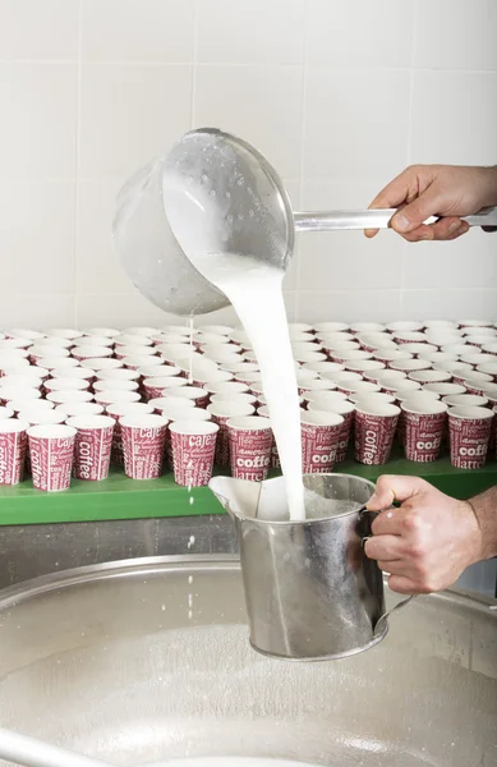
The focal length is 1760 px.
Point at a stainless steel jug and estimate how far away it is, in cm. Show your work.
Pixel: (307, 566)
Edges: (276, 480), (340, 656)
Apparent size = √((340 - 276)² + (656 - 480)²) = 187 px
Physical size ≈ 17.8 cm
Depth = focal length · physical size / apparent size = 1760 · 17.8 / 187 = 167.5 cm
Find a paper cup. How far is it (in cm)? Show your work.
Pixel: (51, 457)
Edges: (51, 426), (51, 491)
Apparent size = 491 - 426 = 65 px
Physical size ≈ 7.9 cm
Depth = focal length · physical size / apparent size = 1760 · 7.9 / 65 = 213.9 cm
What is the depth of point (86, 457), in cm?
217.0
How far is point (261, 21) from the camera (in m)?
2.837
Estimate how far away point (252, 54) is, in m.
2.844
